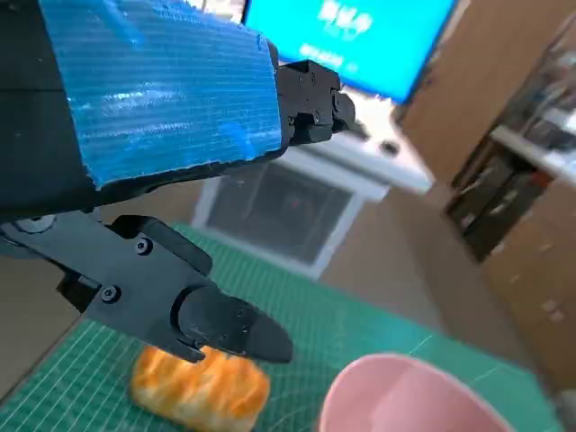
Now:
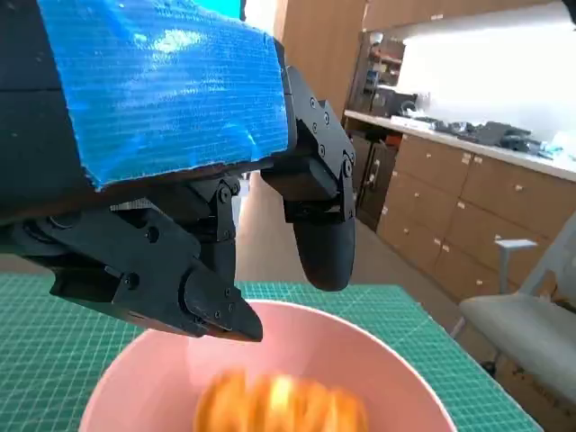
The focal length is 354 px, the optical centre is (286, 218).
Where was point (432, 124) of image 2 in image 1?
out of view
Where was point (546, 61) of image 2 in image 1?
out of view
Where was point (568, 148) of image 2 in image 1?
out of view
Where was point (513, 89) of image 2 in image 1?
out of view
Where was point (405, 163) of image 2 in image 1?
[545, 210]
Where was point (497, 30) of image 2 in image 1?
out of view
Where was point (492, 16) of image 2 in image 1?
out of view
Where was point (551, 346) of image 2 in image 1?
out of view
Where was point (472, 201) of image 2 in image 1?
out of view
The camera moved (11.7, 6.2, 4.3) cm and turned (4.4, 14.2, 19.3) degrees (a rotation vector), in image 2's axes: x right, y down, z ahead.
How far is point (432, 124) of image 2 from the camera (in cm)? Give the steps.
Same point in image 1: out of view, so can't triangulate
Depth ≈ 253.1 cm
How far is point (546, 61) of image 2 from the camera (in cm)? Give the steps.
Same point in image 1: out of view, so can't triangulate
Depth ≈ 191.7 cm
